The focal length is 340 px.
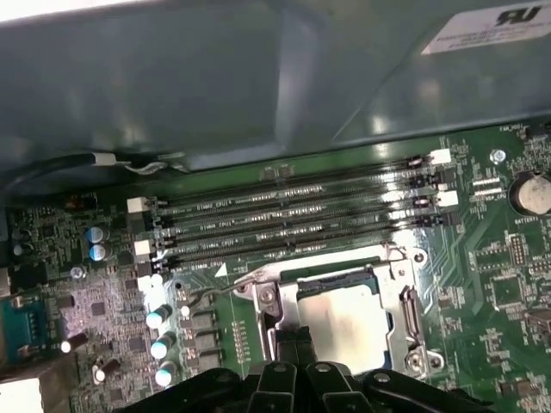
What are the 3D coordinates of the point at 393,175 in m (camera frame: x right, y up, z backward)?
(0.062, 0.018, -0.177)

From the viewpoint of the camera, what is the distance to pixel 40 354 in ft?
0.553

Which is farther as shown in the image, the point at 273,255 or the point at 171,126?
the point at 273,255

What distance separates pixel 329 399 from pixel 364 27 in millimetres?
88

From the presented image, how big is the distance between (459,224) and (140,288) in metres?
0.170

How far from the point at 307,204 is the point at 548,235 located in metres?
0.132

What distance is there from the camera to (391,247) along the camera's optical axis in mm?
176

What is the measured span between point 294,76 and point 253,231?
0.103m

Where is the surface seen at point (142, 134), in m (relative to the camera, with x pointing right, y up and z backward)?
(-0.045, 0.026, -0.117)

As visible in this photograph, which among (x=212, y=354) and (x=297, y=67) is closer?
(x=297, y=67)

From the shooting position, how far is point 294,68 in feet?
0.265

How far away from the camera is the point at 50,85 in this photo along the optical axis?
0.073 m

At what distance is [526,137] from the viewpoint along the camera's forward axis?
183mm

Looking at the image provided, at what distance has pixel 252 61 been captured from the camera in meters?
0.075

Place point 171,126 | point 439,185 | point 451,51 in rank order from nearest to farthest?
1. point 451,51
2. point 171,126
3. point 439,185

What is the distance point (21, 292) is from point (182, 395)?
126mm

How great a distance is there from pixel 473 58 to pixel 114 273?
17.5cm

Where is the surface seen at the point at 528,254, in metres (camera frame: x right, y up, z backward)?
(0.137, -0.024, -0.181)

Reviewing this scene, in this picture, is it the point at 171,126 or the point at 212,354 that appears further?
the point at 212,354

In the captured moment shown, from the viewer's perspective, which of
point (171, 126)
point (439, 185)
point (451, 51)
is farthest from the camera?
point (439, 185)

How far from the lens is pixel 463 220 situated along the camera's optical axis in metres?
0.181

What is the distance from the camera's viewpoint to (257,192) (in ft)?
0.580

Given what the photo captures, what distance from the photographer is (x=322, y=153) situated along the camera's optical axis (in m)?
0.178
